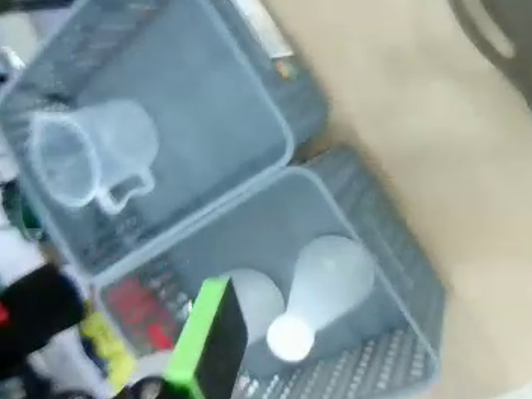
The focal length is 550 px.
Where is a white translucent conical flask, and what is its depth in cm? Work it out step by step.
Pixel: (336, 268)
Endpoints: (293, 274), (338, 319)
Size in pixels = √((338 - 293)² + (319 - 274)²) = 64 px
Physical size ≈ 6.1 cm
Depth = focal length · physical size / size in pixels = 550 · 6.1 / 64 = 52.4 cm
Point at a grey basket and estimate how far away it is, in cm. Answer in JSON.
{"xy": [157, 35], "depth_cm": 57.4}
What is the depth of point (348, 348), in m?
0.586
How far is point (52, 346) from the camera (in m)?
2.128
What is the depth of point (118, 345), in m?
1.578
